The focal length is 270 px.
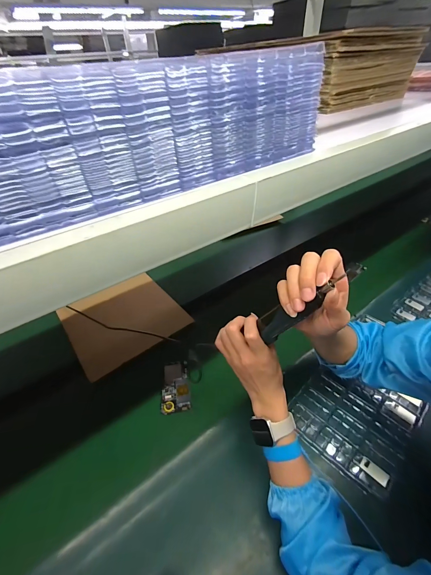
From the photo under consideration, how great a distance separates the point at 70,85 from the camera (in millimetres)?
181

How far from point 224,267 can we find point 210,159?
33.64 inches

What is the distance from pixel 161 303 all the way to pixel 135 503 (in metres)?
0.551

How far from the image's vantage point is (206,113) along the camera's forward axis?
246 mm

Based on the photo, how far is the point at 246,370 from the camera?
39.0 cm

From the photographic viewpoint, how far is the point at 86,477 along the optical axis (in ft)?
1.695

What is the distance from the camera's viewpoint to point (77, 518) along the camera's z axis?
477 millimetres

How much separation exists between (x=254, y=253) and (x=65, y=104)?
1.097m

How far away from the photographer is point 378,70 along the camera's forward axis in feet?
1.924

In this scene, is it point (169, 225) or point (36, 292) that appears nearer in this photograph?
point (36, 292)

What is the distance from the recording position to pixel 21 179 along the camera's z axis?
0.190m

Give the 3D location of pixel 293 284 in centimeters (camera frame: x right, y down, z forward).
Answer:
(8.6, -0.3, 29.9)

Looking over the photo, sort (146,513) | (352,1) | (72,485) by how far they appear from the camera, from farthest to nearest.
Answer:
(352,1), (72,485), (146,513)

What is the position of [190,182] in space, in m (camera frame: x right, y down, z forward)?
(-0.025, -0.105, 0.268)

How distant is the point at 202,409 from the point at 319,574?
0.995 feet

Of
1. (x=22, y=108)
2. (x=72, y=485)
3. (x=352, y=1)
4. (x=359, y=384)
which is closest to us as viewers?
(x=22, y=108)

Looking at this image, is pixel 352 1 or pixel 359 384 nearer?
pixel 359 384

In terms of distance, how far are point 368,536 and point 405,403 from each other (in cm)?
28.1

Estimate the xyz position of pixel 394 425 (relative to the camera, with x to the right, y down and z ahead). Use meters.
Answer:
(0.360, 0.277, 0.540)

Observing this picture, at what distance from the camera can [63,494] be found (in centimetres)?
49.6

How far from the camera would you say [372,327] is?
1.743 ft

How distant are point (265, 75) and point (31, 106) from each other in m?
0.212

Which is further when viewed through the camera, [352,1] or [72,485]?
[352,1]
